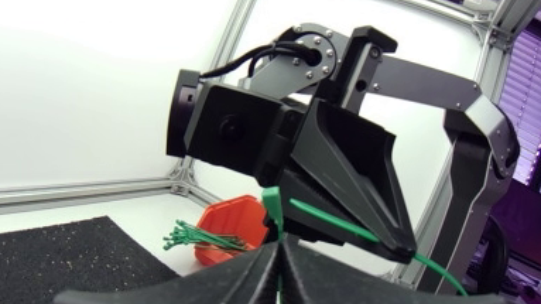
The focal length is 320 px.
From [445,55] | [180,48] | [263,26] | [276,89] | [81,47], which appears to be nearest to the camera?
[276,89]

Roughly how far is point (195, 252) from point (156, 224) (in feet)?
0.536

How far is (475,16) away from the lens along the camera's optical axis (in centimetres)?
63.8

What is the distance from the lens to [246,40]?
36.96 inches

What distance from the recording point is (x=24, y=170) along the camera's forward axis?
0.525 m

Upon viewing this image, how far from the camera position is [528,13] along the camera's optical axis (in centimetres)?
45.9

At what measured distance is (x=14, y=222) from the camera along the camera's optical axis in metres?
0.455

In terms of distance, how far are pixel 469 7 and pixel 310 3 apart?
1.479ft

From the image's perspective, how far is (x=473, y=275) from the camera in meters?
1.152

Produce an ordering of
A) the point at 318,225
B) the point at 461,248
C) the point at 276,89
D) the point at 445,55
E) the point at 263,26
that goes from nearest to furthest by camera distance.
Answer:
the point at 318,225, the point at 276,89, the point at 461,248, the point at 445,55, the point at 263,26

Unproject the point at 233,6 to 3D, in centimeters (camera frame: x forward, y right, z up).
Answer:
(92.0, -11.6, 45.2)

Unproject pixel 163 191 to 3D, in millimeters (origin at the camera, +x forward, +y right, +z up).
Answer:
(924, -324, -117)

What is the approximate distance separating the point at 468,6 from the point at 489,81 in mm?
201

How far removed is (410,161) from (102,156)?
77.0cm

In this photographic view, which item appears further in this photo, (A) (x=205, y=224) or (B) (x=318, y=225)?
(A) (x=205, y=224)

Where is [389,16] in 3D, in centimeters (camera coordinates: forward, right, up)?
(77.1, 31.8, 37.0)

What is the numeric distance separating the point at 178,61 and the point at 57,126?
37.7 cm

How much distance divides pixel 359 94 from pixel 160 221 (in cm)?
69.1

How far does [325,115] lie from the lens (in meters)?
0.149

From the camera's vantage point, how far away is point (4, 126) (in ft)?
1.493

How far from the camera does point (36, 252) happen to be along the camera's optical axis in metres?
0.405

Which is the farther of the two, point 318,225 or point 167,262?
point 167,262

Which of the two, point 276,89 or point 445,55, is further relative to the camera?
point 445,55
